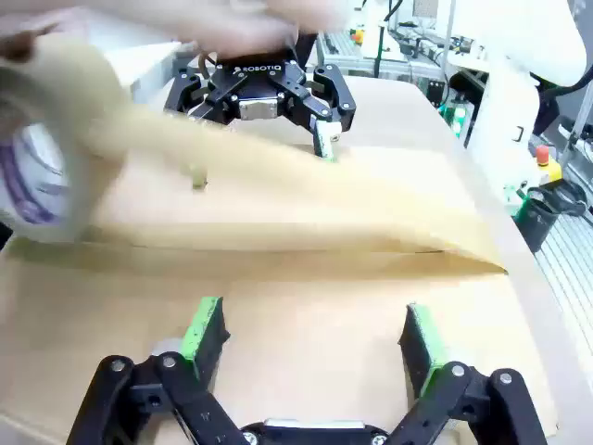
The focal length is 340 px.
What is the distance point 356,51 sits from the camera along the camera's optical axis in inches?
56.53

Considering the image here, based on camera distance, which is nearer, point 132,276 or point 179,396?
point 179,396

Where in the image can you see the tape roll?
(41, 158)

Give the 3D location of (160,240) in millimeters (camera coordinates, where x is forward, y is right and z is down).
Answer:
(197, -84, 8)

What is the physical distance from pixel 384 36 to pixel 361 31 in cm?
26.1

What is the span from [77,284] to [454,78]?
2.093m

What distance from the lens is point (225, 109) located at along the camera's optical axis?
0.822 feet

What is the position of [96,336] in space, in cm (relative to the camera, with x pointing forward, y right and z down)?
(13.7, -9.7, 5.2)

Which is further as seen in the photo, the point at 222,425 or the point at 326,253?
the point at 326,253

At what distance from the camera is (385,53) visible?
53.76 inches

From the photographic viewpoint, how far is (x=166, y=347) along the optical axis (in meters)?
0.103

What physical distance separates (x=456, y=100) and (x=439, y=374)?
6.569ft

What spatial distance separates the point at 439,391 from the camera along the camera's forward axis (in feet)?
0.274

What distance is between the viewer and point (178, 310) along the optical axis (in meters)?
0.151

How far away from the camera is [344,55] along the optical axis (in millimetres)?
1381

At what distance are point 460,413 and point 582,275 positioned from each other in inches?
25.20

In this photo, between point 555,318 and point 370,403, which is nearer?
point 370,403

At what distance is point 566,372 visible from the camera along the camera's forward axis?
0.218 metres
